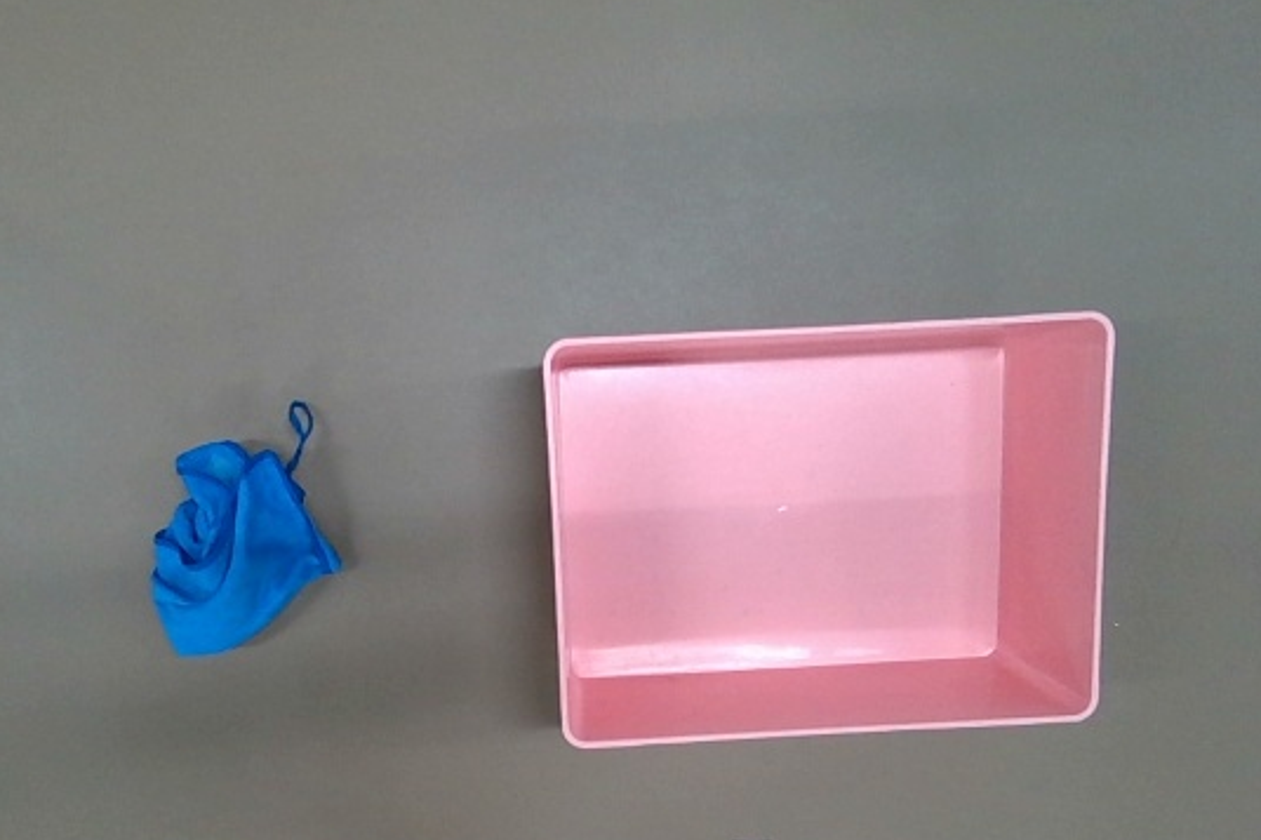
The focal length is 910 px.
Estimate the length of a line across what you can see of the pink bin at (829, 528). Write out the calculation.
Real span ≈ 33.2 cm
Edges: (553, 544), (1101, 516)
Apparent span = sqrt((1101 - 553)^2 + (544 - 516)^2) = 549 px
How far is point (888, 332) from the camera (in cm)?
54.8
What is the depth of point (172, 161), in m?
0.586
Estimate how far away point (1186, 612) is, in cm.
62.5
